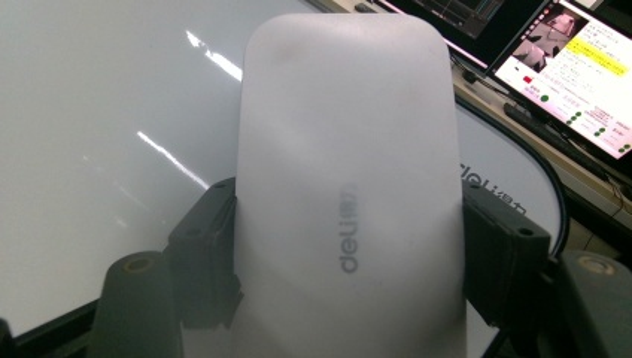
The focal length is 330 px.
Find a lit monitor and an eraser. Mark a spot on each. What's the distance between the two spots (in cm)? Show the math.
Lit monitor: at (573, 60), depth: about 128.9 cm
Eraser: at (351, 172), depth: about 8.3 cm
Difference across the image: about 112.7 cm
Depth difference = 128.9 - 8.3 = 120.6 cm
Distance = sqrt(difference across the image^2 + depth difference^2) = sqrt(112.7^2 + 120.6^2) = 165.1 cm
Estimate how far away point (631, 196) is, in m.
1.243
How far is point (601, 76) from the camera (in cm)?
127.0
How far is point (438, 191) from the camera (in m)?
0.084
